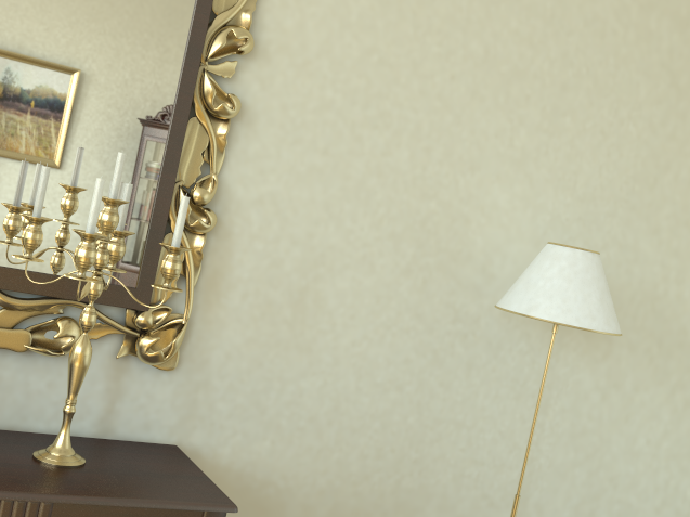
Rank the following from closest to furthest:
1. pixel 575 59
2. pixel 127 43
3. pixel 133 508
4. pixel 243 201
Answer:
pixel 133 508
pixel 127 43
pixel 243 201
pixel 575 59

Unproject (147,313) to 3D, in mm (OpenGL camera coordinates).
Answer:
(-534, -150, -2586)

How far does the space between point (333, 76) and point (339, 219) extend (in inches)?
16.7

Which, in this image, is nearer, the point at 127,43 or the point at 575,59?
the point at 127,43

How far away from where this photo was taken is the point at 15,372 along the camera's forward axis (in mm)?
2505

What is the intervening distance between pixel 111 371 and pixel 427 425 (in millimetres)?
1069

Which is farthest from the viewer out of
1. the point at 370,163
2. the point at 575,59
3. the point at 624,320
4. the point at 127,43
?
the point at 624,320

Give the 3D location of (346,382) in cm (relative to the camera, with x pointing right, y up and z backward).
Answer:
(0, -38, -297)

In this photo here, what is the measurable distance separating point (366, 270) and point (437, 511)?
87cm

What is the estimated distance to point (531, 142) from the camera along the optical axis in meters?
3.18

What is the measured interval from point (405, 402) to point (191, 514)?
1036mm

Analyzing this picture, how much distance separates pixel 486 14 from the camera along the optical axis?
3.03m

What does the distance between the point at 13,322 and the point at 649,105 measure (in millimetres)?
2246

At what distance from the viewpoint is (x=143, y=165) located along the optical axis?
2539 millimetres

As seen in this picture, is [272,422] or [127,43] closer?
[127,43]

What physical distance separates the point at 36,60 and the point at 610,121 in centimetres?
193

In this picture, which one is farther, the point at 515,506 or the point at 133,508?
the point at 515,506

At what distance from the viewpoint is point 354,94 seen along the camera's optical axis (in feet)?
9.37

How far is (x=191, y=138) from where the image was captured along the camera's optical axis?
260cm

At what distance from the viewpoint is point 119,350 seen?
2.61 meters

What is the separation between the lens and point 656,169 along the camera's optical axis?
3.45 m

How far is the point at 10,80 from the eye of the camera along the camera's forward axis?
92.8 inches

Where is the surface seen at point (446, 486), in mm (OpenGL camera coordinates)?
(337, -755, -3204)
